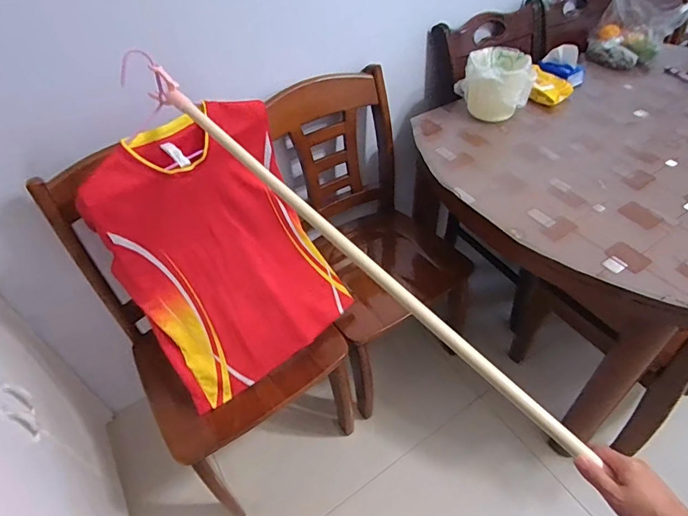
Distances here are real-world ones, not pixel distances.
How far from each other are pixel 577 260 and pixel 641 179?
33.4 cm

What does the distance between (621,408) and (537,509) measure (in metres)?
0.37

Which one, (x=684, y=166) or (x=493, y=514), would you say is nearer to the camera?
(x=684, y=166)

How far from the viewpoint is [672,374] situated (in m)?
0.97

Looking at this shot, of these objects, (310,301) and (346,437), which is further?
(346,437)

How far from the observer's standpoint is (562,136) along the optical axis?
3.703ft

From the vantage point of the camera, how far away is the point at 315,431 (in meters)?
1.39

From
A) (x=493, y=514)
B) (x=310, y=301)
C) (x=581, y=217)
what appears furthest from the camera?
(x=493, y=514)

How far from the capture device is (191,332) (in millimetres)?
990

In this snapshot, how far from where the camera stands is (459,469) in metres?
1.31

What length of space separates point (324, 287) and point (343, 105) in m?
0.50

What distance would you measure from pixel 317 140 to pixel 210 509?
1.06m

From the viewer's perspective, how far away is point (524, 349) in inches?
59.25

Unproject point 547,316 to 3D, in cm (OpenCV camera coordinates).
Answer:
(65.7, 18.7, 137.9)

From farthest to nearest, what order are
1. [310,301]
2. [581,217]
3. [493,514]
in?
[493,514], [310,301], [581,217]

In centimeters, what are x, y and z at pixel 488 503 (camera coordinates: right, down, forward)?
(41.6, 70.7, 125.8)

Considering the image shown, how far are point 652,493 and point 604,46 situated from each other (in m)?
1.35

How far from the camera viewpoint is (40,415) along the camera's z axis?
974 mm

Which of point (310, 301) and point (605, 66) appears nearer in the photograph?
point (310, 301)

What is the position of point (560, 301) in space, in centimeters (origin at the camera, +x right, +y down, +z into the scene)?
(56.4, 11.4, 111.0)

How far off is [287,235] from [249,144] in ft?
0.79

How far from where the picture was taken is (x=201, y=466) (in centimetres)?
103.4

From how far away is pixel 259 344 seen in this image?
1033 millimetres
